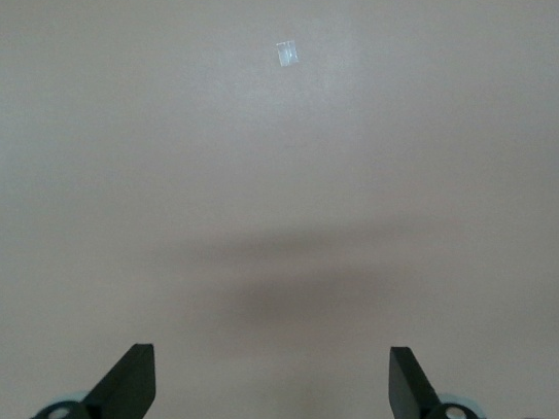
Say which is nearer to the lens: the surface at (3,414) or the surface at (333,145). Looks like the surface at (333,145).
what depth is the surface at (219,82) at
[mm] It's roughly 536 mm from the lens.
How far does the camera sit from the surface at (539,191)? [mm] It's roughly 542 mm from the lens.
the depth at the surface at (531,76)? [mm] 515 mm or so.
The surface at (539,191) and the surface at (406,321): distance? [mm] I'd say 265 mm.
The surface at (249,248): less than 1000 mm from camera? Yes
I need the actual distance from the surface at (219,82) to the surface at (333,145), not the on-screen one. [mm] About 174 mm.
